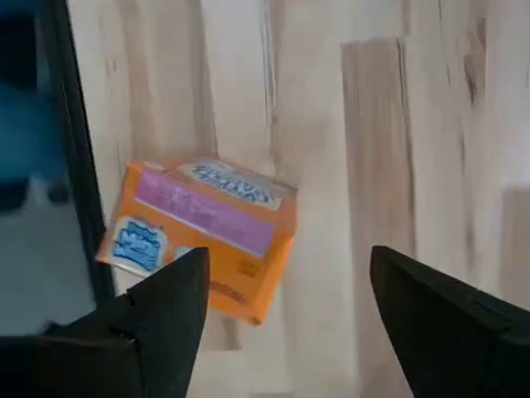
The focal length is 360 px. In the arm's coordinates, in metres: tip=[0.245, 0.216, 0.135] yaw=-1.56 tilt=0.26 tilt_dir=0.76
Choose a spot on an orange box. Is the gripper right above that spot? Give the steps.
Orange box: pixel (200, 237)
Going straight down, the gripper lands at: (313, 191)
Gap right in the image ≈ -0.037 m
Gap up in the image ≈ 0.000 m
Image right, in the arm's axes = (cos(yaw), sin(yaw)) = (cos(-1.56), sin(-1.56)) = (0.011, -1.000)
Image up, in the arm's axes = (-sin(yaw), cos(yaw)) = (1.000, 0.011)
Move = gap right × image right + gap up × image up = -0.037 × (0.011, -1.000) + 0.000 × (1.000, 0.011) = (0.000, 0.037) m
New position = tip + move = (0.245, 0.216) + (0.000, 0.037) = (0.245, 0.253) m
Length of the move = √(0.000² + 0.037²) = 0.037 m
Lined up (within 0.02 m)? 0.037 ≥ 0.02, so no
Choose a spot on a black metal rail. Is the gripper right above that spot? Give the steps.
Black metal rail: pixel (78, 166)
Going straight down, the gripper lands at: (313, 191)
Gap right in the image ≈ -0.178 m
Gap up in the image ≈ 0.015 m
Image right, in the arm's axes = (cos(yaw), sin(yaw)) = (cos(-1.56), sin(-1.56)) = (0.011, -1.000)
Image up, in the arm's axes = (-sin(yaw), cos(yaw)) = (1.000, 0.011)
Move = gap right × image right + gap up × image up = -0.178 × (0.011, -1.000) + 0.015 × (1.000, 0.011) = (0.013, 0.178) m
New position = tip + move = (0.245, 0.216) + (0.013, 0.178) = (0.258, 0.394) m
Length of the move = √(0.013² + 0.178²) = 0.178 m
Lined up (within 0.02 m)? 0.178 ≥ 0.02, so no
